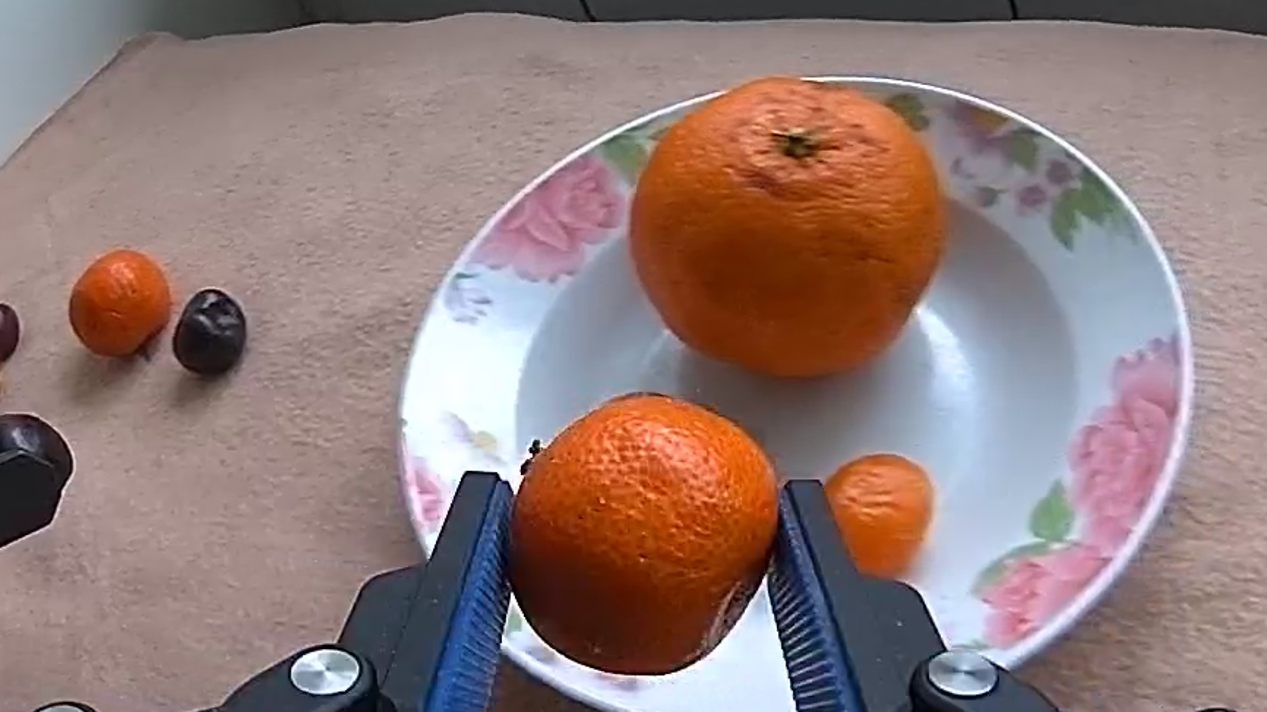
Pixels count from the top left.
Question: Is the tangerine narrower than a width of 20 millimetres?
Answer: no

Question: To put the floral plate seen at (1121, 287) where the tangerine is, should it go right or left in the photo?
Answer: left

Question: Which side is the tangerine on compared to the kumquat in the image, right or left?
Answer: left

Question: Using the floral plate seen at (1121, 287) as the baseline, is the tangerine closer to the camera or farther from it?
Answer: closer

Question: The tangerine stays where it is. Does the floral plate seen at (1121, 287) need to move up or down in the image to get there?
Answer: down

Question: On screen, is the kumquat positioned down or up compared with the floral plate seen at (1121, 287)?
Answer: down

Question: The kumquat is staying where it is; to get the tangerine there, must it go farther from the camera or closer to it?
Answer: farther

